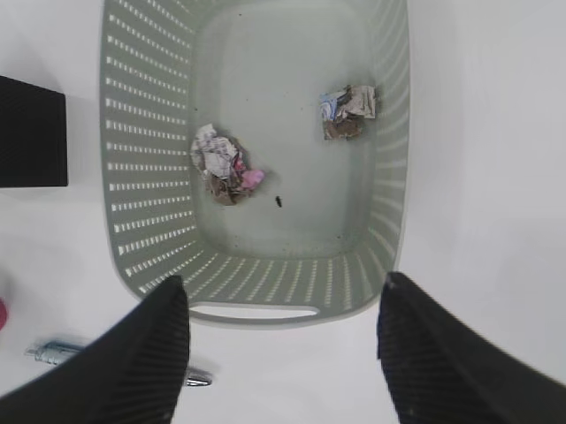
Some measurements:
**Does the pen holder at [31, 132] lie left or right of the jaws? Use a full sentence.**
The pen holder at [31, 132] is positioned to the gripper's left.

**How far in the gripper's pointing direction does the pen holder at [31, 132] lie beyond the fingertips? Use a full sentence.**
The forward offset of the pen holder at [31, 132] from the gripper's fingertips along the gripper's pointing direction is 19.9cm.

